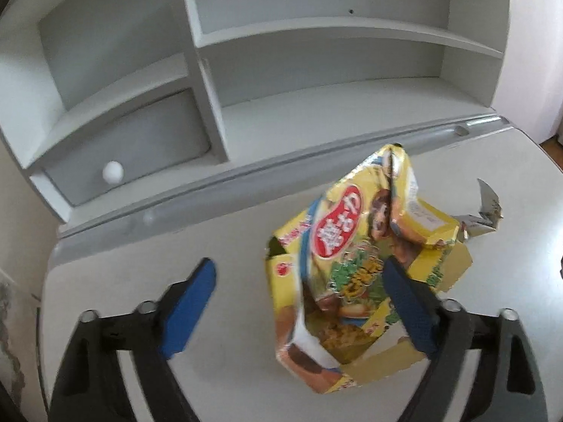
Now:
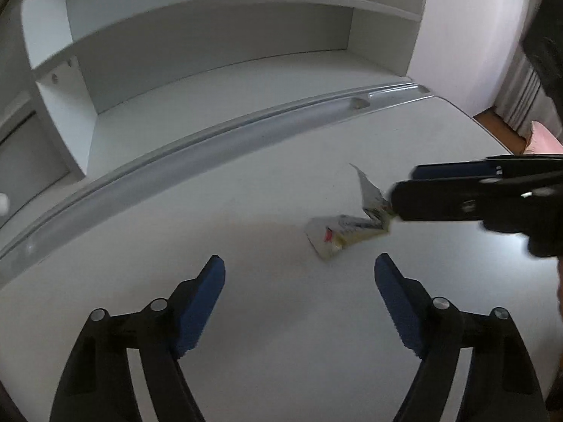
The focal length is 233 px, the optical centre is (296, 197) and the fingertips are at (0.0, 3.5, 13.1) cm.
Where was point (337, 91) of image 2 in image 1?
[442, 118]
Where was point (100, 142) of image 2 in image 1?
[237, 133]
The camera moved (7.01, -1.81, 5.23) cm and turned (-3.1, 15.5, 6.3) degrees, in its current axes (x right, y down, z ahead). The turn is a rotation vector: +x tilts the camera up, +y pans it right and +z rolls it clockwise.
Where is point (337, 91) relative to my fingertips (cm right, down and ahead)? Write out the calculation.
Same point in image 1: (442, 118)
Lens distortion: too large to triangulate
Depth ≈ 27.6 cm
Right of the camera ≈ 5.3 cm
Down from the camera ≈ -13.7 cm
From the fingertips = (right, down, depth) − fingertips = (5.3, -13.7, 27.6) − (0.0, 3.5, 13.1) = (5.3, -17.2, 14.5) cm
Is that point where the fingertips would close? no
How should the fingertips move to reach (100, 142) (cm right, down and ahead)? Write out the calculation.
Same point in image 1: (237, 133)
Lens distortion: too large to triangulate
Depth ≈ 19.1 cm
Right of the camera ≈ -22.5 cm
Down from the camera ≈ -6.3 cm
From the fingertips = (right, down, depth) − fingertips = (-22.5, -6.3, 19.1) − (0.0, 3.5, 13.1) = (-22.5, -9.8, 6.0) cm
Is that point where the fingertips would close? no
